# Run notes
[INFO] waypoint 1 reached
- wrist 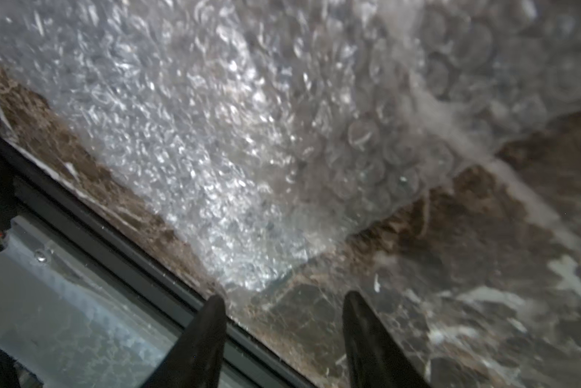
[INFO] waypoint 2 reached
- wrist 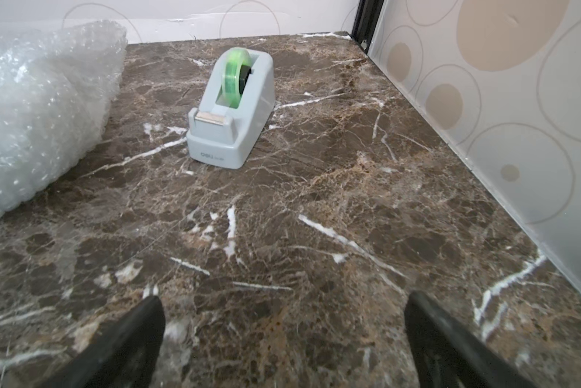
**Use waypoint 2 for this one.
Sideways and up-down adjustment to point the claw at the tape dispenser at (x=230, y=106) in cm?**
5.1 cm to the left and 3.2 cm up in the gripper's own frame.

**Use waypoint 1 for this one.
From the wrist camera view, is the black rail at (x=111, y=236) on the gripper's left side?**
yes

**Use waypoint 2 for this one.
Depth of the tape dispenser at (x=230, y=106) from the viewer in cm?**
It's about 22.7 cm away.

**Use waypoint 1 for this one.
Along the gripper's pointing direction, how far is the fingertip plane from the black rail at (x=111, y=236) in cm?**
I'd say 5.4 cm.

